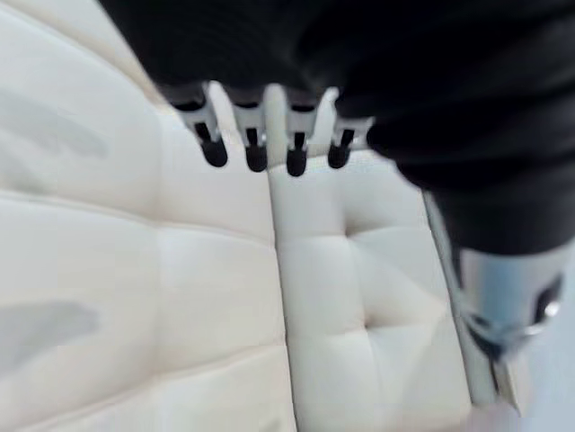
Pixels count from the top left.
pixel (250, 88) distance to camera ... 0.07m
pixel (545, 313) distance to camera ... 0.10m
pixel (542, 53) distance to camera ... 0.04m
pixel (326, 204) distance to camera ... 0.55m
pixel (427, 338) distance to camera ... 0.48m
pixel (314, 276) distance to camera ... 0.52m
